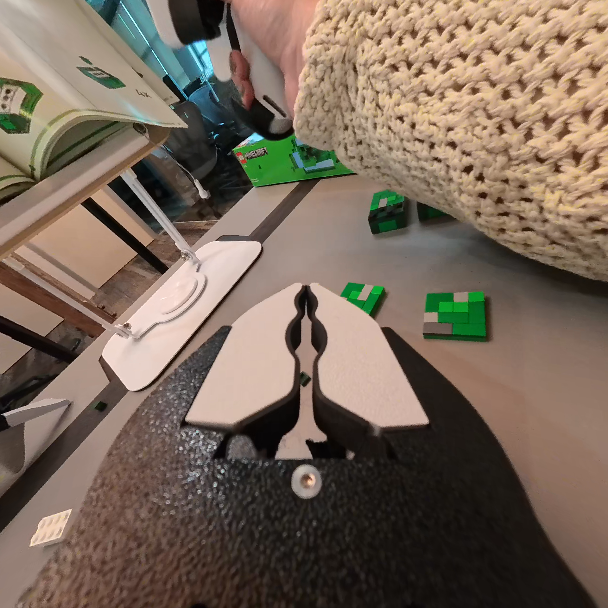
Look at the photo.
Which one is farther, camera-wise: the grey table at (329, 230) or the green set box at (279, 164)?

the green set box

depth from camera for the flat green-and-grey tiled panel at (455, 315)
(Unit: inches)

around 6.1 inches

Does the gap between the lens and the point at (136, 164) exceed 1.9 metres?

yes

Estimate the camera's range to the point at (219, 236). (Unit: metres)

around 0.443 metres

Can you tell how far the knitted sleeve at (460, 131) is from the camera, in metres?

around 0.116 metres

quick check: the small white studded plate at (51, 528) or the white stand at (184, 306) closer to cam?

the small white studded plate

